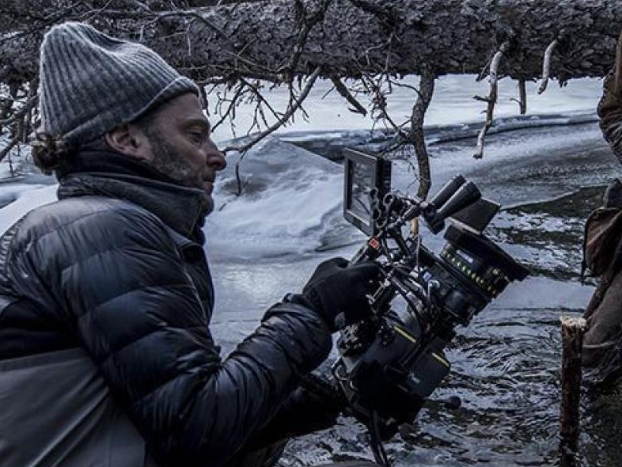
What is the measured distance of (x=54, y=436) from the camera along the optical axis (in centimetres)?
157

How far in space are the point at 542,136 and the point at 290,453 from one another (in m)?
10.5

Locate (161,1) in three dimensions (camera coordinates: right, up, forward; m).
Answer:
(-1.31, 2.16, 6.67)

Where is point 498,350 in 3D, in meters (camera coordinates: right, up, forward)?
(1.16, -0.72, 3.73)

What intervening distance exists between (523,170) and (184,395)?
8.28 meters

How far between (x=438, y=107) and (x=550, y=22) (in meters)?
9.69

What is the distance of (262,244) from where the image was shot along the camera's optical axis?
227 inches

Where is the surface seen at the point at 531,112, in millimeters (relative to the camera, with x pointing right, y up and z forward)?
(4753, 2623, 13248)

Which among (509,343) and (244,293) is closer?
(509,343)

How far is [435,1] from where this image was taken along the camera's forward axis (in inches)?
204

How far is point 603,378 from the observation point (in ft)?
9.36

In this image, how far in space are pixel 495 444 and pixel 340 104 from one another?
36.8 feet

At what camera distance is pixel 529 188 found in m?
7.85

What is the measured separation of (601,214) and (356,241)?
2.99 meters

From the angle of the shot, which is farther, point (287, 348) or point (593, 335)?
point (593, 335)

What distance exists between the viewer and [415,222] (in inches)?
78.7

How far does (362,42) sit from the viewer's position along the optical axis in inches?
216

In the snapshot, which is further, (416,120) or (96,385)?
(416,120)

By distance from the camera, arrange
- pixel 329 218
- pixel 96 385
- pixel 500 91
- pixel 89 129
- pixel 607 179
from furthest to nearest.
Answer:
pixel 500 91, pixel 607 179, pixel 329 218, pixel 89 129, pixel 96 385

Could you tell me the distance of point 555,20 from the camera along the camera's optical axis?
4545mm

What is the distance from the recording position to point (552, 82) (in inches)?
667

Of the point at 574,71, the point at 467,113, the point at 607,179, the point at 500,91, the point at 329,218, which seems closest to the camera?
the point at 574,71

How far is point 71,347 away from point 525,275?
1.18m
